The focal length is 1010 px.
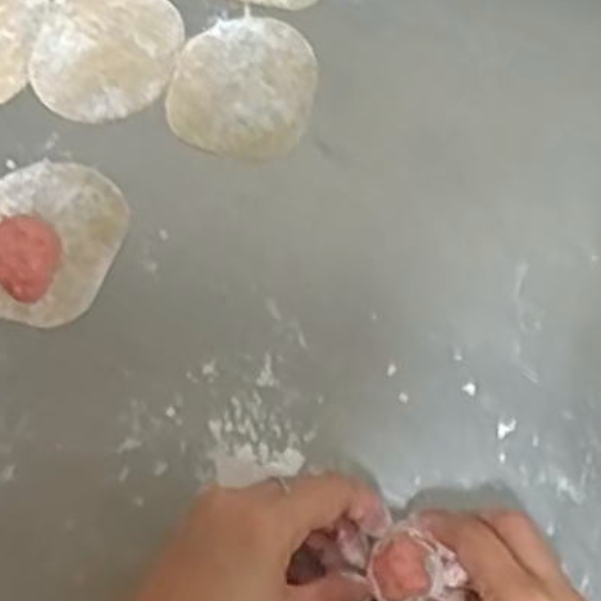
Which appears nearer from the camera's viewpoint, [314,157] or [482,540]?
[482,540]

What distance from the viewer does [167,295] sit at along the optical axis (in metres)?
0.51

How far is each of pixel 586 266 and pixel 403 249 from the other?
0.311ft

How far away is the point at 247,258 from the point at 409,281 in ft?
0.27

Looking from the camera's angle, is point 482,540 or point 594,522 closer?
point 482,540

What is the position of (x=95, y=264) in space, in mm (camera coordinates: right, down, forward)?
(-104, -19, 512)

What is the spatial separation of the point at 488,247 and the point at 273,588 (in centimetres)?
20.4

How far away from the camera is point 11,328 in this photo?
507 mm

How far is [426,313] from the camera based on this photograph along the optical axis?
509 millimetres

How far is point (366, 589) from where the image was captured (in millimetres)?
457

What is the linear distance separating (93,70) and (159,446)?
20.3 cm

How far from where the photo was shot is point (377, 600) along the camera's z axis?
1.507 feet

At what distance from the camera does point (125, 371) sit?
0.50 metres

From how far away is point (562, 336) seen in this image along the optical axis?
51.4 centimetres

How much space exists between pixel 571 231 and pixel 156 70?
0.775ft

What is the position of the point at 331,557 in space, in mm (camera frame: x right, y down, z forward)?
(14, 116, 471)

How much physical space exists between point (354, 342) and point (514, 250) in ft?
0.32

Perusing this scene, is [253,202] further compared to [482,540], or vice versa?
[253,202]

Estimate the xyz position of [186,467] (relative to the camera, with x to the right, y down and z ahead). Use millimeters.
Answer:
(-55, 80, 495)

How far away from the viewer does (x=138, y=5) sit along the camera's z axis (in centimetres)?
54.9

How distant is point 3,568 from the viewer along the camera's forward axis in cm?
48.1
